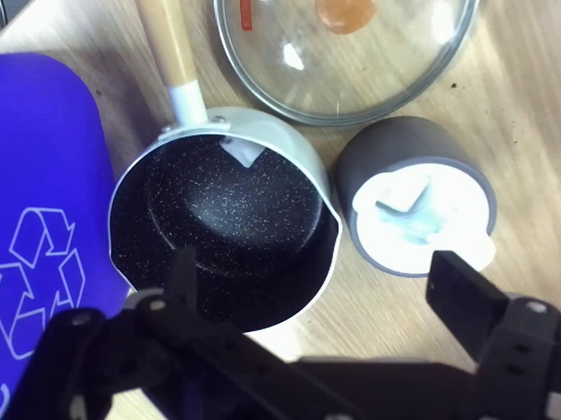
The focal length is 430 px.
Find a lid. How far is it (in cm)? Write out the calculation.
Position in the image: (337, 59)
Edge pixels: (231, 62), (449, 62)
Size in pixels = 449 - 231 = 218 px
Physical size: about 15.6 cm
Depth = focal length * physical size / size in pixels = 430 * 15.6 / 218 = 30.8 cm
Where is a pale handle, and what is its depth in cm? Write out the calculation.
Position in the image: (168, 19)
Edge pixels: (157, 64), (192, 55)
Size in pixels = sqrt((192 - 157)^2 + (64 - 55)^2) = 36 px
Physical size: about 2.2 cm
Depth = focal length * physical size / size in pixels = 430 * 2.2 / 36 = 26.3 cm
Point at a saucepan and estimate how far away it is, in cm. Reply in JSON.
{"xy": [223, 190], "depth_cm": 37.3}
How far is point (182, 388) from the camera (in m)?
0.099
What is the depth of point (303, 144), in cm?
31.3
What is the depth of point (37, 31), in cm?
33.9
